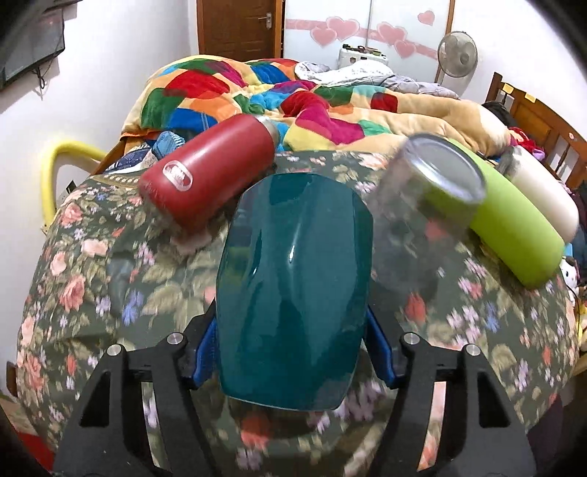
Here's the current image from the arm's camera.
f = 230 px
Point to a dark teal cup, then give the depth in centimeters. x=294, y=290, 7.0 centimetres
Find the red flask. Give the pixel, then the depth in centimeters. x=210, y=172, 14.1 centimetres
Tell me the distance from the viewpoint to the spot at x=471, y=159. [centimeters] 9.8 centimetres.
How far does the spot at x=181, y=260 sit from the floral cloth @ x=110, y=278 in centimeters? 9.8 centimetres.
